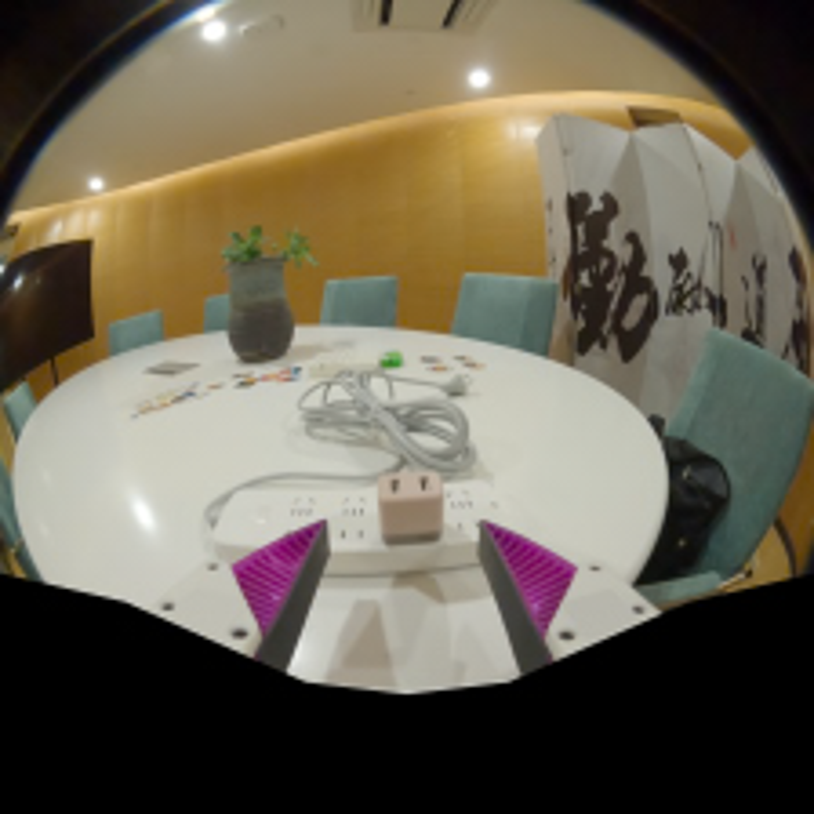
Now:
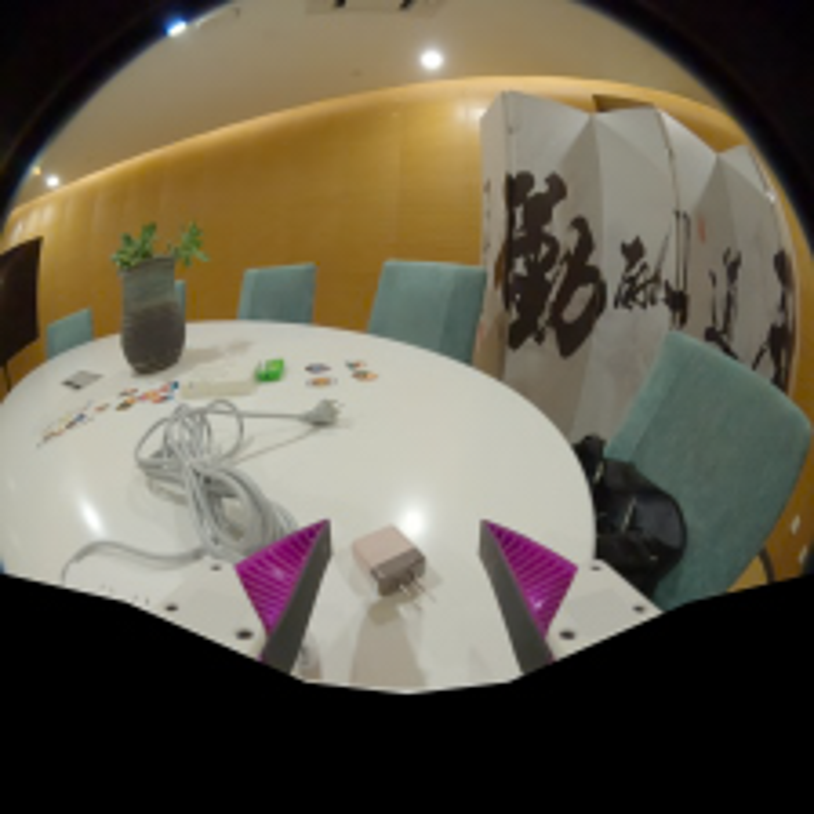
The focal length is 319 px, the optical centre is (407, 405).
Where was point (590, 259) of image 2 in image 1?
[643, 270]
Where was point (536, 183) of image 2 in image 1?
[592, 202]
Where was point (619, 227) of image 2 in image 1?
[665, 239]
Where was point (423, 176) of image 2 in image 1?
[484, 193]
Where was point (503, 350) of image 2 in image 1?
[572, 356]
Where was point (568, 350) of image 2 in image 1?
[629, 355]
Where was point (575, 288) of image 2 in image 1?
[633, 298]
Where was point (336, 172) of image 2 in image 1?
[400, 189]
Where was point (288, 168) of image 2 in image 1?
[353, 185]
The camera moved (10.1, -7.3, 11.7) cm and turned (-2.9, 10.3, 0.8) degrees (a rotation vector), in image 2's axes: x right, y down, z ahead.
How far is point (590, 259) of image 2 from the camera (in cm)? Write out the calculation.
Same point in image 1: (643, 270)
Lens distortion: too large to triangulate
Depth by eye ≈ 105.2 cm
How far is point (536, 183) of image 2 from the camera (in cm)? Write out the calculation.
Same point in image 1: (592, 202)
Lens distortion: too large to triangulate
Depth by eye ≈ 91.9 cm
